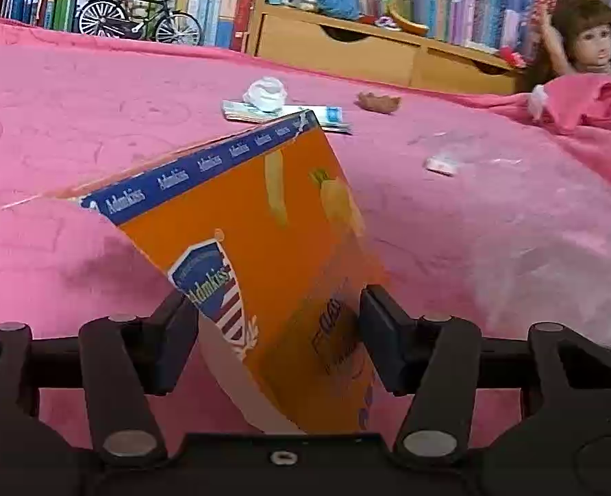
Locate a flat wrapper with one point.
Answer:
(328, 116)

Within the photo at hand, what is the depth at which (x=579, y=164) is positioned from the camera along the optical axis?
575mm

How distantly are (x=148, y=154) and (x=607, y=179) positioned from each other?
51.2 centimetres

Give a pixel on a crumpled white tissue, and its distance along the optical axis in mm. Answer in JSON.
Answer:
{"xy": [265, 93], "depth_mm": 462}

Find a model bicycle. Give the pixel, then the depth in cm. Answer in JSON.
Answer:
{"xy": [139, 16], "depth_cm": 64.1}

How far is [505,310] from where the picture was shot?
0.864ft

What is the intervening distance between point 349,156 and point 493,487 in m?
0.38

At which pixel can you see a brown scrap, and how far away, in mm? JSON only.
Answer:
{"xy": [379, 103], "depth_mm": 569}

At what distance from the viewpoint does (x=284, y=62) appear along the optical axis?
0.69 metres

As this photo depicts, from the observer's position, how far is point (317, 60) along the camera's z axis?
2.286 feet

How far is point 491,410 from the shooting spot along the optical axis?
193 mm

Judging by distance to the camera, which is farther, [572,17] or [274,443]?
[572,17]

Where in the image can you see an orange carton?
[258,246]

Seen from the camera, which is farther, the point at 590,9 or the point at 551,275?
the point at 590,9

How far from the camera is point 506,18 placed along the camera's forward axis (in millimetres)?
743

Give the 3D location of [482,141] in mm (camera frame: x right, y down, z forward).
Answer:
(204, -117, 557)

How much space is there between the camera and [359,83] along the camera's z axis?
70.0 cm

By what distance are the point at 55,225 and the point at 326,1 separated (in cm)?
56.5

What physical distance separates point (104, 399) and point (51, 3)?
0.71 meters

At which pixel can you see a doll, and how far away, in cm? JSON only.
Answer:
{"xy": [595, 48], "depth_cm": 62.4}

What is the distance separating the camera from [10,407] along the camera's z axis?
2.52 inches

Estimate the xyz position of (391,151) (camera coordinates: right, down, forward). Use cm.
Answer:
(7.8, -8.6, 45.4)

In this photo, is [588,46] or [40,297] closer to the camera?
[40,297]
